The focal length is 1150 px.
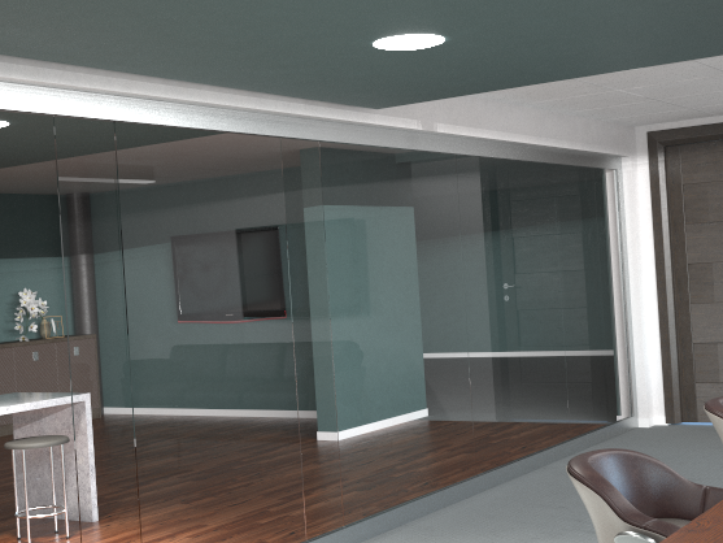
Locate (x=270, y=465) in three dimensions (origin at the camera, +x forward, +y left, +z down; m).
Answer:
(4.90, 0.39, 0.82)

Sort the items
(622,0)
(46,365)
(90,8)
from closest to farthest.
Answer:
1. (90,8)
2. (622,0)
3. (46,365)

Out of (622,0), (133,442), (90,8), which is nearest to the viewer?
(90,8)

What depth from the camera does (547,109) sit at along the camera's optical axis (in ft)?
23.4

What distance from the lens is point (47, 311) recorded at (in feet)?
36.5

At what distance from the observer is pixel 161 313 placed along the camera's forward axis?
4.42 meters

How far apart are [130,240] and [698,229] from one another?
201 inches

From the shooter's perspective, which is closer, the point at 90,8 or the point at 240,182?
the point at 90,8

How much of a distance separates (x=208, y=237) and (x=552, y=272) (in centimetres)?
323

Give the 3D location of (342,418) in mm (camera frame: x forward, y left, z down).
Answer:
(5351, 90, 684)

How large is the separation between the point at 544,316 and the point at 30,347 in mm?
5465

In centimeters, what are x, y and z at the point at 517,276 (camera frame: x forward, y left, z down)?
(691, -94, 3)

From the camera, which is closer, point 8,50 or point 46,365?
point 8,50

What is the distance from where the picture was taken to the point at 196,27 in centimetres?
350

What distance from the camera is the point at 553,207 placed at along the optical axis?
739 centimetres

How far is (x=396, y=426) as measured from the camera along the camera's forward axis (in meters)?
5.73

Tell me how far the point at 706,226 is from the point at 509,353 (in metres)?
2.28

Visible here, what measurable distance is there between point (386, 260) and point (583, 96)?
5.83 feet

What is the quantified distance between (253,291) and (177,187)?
1.98 ft

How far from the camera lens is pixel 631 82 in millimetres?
6224

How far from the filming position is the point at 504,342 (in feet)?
22.1

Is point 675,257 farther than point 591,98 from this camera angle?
Yes

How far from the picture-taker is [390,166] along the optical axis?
5806mm
